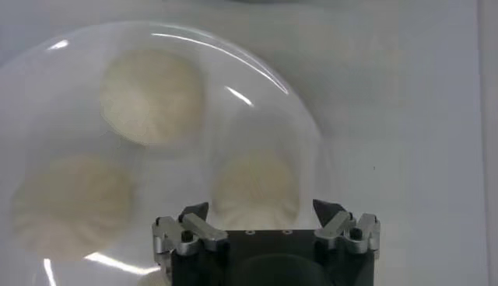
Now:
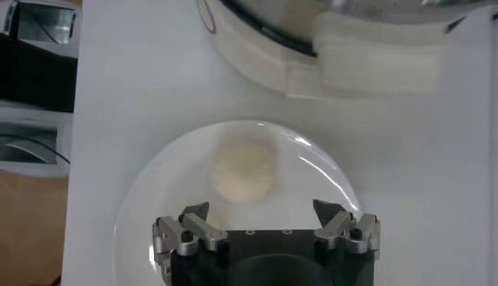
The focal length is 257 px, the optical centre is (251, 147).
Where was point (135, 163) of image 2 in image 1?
out of view
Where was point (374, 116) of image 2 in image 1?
[339, 37]
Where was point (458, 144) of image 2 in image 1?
[442, 77]
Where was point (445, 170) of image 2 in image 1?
[428, 108]
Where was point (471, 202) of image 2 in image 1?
[459, 148]
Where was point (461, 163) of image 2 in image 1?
[446, 100]
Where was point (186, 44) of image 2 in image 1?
out of view
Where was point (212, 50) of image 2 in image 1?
out of view
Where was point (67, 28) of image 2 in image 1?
out of view
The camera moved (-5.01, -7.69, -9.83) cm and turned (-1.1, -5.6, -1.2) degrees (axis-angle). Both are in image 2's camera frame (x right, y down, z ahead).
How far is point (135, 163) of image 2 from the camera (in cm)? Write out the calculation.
Same point in image 1: out of view, so can't triangulate
Depth: about 32.5 cm
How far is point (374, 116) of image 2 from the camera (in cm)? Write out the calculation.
Same point in image 1: (339, 37)
Lens distortion: small
Corrected for the turn = (339, 37) rotated by (1.1, 5.6, 1.2) degrees = (372, 29)
Disparity in y = 29 - 116 = -87 px
Pixels from centre = 29 - 147 = -118 px
Depth = (focal length * move down - pixels from centre * move ahead) / disparity = (257 * (-7.69) - (-118) * (-9.83)) / (-87) = (-1976.33 - 1159.94) / (-87) = -3136.27 / (-87) = 36.0 cm
